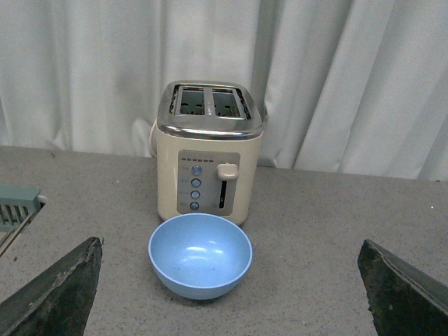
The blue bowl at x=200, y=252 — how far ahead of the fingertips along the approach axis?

Approx. 0.278 m

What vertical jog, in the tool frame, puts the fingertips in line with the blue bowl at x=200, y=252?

0.245 m down

